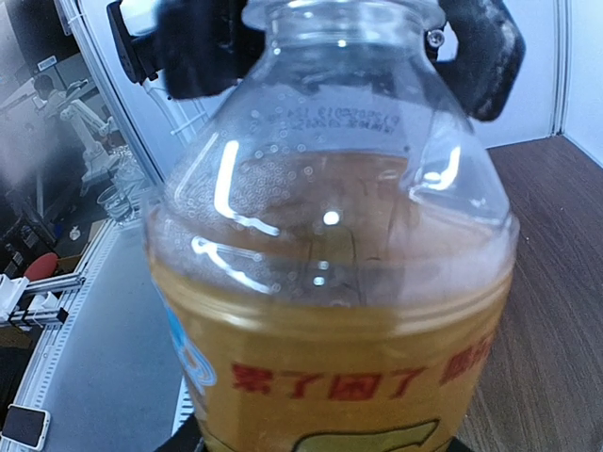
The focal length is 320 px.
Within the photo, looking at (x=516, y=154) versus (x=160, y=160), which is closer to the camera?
(x=516, y=154)

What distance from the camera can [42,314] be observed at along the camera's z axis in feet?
1.82

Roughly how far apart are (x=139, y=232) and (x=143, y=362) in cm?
39.4

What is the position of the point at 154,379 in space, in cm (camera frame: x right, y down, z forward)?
(-22.9, 23.4, 40.4)

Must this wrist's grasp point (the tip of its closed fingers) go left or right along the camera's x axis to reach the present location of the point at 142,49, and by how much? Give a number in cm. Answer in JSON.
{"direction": "left", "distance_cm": 21.5}

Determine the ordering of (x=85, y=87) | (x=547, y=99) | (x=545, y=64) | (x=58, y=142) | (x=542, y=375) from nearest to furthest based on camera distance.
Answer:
(x=542, y=375), (x=545, y=64), (x=547, y=99), (x=85, y=87), (x=58, y=142)

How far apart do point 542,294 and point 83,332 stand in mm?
797

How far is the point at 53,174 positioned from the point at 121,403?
11.511 feet

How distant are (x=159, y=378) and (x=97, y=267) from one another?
41.8 cm

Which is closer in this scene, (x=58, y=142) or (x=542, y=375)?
(x=542, y=375)

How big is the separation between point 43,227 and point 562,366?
374.8cm

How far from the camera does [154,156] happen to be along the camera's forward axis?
0.68 metres

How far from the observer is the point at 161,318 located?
0.49m

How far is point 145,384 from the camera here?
0.40 m

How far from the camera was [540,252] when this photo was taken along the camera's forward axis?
38.9 cm

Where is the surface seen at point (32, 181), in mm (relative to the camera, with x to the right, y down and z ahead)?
(-2851, -447, 2461)

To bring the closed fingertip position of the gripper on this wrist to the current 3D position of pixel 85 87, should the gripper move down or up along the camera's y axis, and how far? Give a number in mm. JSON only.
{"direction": "up", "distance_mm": 405}

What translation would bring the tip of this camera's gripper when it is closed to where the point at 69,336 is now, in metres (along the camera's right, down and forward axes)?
(-0.498, 0.181, 0.421)

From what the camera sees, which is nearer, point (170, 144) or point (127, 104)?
point (127, 104)

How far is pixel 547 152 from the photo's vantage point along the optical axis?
55.3 cm

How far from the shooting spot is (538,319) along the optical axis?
319 mm

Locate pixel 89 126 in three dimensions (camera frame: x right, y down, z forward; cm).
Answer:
(-87.6, -39.5, 105.1)

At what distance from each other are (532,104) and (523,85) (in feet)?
0.20

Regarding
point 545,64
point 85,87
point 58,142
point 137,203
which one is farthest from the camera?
point 58,142

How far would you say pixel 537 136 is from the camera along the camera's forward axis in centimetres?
64.2

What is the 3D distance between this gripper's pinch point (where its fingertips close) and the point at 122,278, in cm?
65.7

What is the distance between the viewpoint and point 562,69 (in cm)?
51.9
